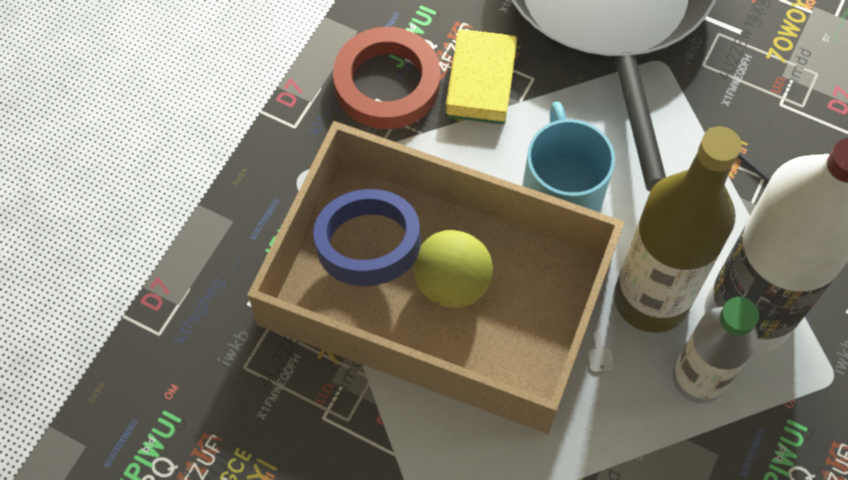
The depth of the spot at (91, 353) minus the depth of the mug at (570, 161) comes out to 23.1 inches.
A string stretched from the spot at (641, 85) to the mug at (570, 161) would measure 4.2 inches.
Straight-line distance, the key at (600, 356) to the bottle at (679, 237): 7.9 inches.
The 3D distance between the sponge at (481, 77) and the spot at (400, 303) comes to 10.4 inches.
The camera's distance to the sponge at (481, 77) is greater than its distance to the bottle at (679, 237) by 10.7 inches.
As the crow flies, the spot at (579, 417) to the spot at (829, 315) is 10.7 inches.
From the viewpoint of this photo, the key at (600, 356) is 45.2 inches away.
